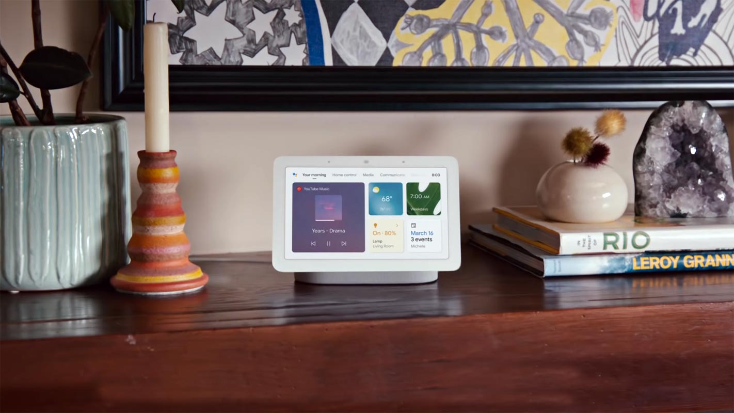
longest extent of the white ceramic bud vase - 0.095 m
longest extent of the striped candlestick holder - 0.135 m
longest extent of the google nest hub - 0.181 m
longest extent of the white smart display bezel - 0.182 m
